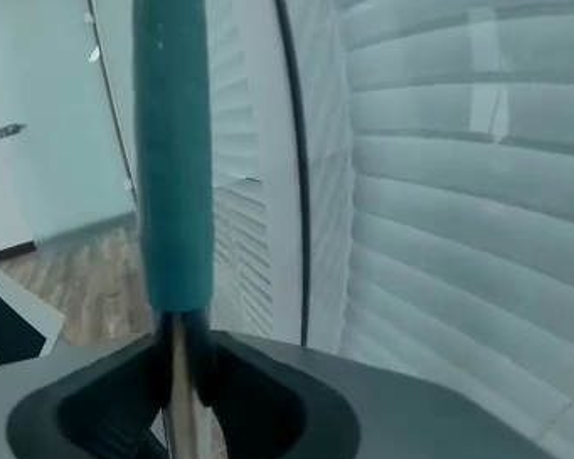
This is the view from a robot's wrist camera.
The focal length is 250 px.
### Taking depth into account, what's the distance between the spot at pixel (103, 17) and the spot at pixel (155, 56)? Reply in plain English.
Around 174.1 cm, point to point.

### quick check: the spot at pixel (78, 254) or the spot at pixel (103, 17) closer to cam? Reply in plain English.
Closer: the spot at pixel (103, 17)

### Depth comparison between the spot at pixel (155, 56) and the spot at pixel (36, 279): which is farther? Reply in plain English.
The spot at pixel (36, 279), by depth.

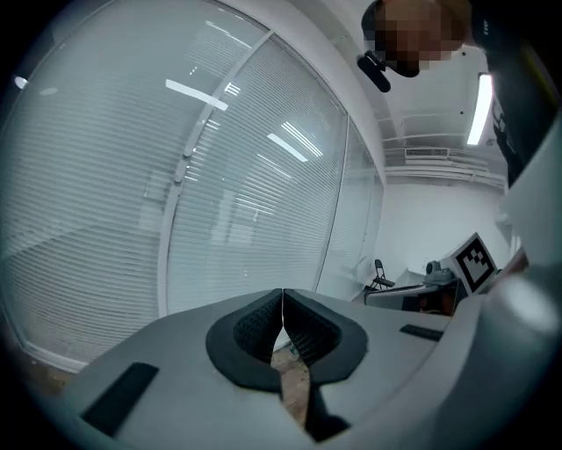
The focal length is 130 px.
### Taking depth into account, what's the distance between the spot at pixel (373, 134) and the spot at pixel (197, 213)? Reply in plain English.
Around 292.9 cm, point to point.

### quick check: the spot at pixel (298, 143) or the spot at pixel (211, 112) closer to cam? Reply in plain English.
Closer: the spot at pixel (211, 112)

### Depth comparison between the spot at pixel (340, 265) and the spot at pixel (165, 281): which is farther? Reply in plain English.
The spot at pixel (340, 265), by depth.

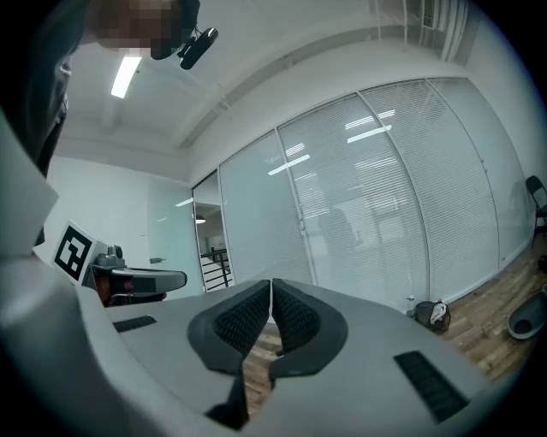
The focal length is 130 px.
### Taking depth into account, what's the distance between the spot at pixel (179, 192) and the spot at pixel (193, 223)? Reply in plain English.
Around 66.9 cm, point to point.

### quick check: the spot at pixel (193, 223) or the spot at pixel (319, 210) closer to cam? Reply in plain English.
Closer: the spot at pixel (319, 210)

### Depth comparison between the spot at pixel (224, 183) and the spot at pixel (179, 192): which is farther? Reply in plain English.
The spot at pixel (179, 192), by depth.

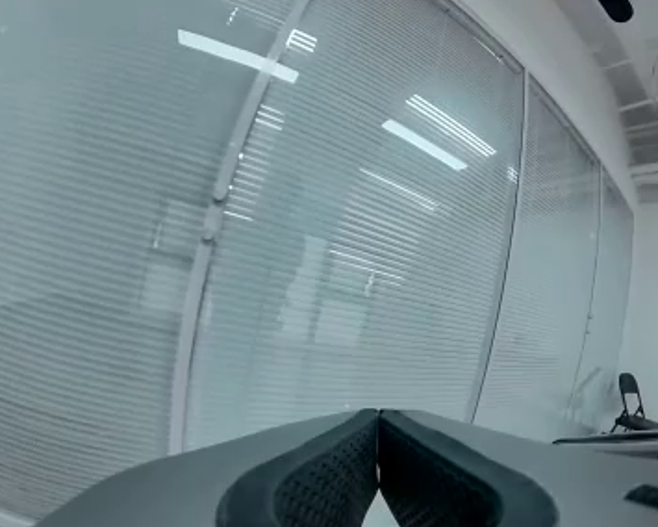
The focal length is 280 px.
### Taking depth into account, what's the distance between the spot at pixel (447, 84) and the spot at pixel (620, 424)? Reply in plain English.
Around 290.2 cm, point to point.

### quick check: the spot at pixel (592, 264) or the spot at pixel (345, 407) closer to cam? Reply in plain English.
Closer: the spot at pixel (345, 407)

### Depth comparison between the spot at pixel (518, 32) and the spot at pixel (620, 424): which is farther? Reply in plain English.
The spot at pixel (620, 424), by depth.

